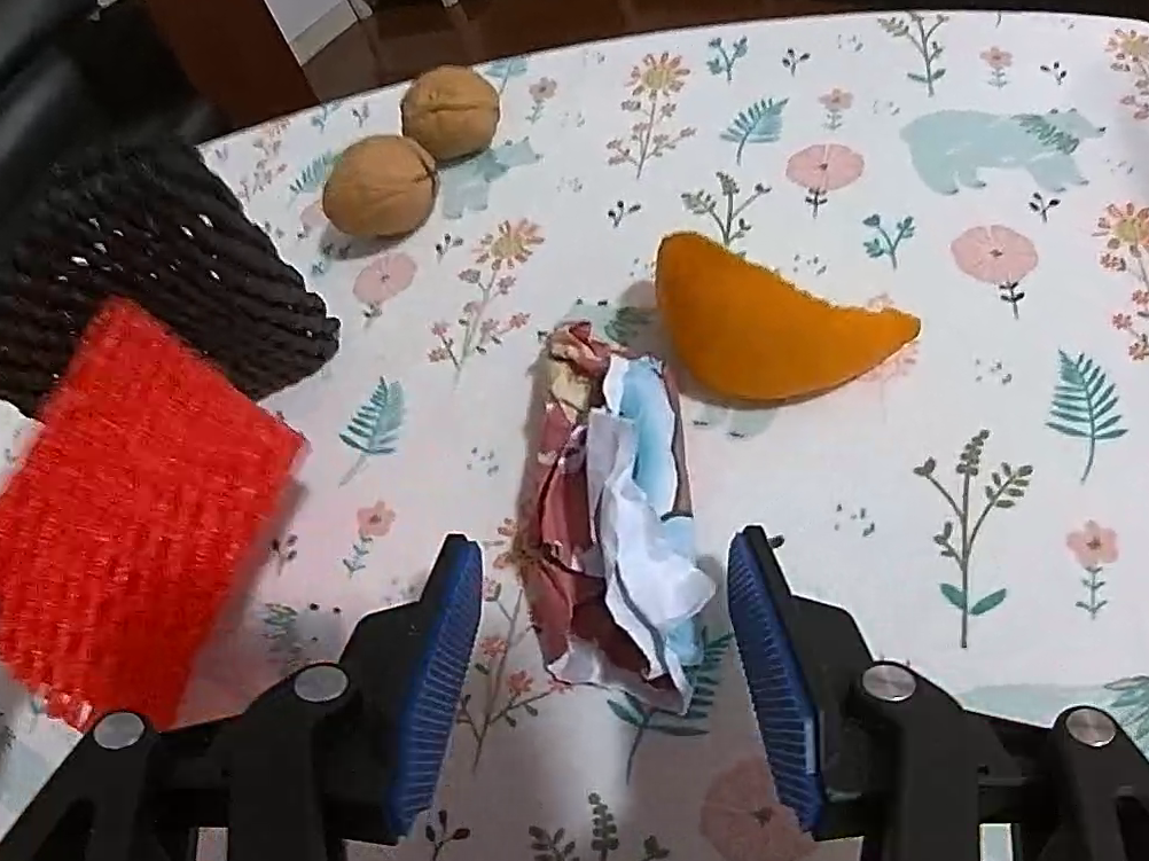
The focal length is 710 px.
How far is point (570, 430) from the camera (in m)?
0.142
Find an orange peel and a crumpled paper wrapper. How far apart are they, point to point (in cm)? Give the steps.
Orange peel: pixel (761, 328), depth ≈ 13.7 cm
Crumpled paper wrapper: pixel (612, 507), depth ≈ 12.1 cm
Offset across the image ≈ 4.4 cm
Depth offset = 13.7 − 12.1 = 1.6 cm
Distance = √(offset across the image² + depth offset²) = √(4.4² + 1.6²) = 4.7 cm
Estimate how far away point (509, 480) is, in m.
0.160
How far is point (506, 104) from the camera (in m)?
0.249
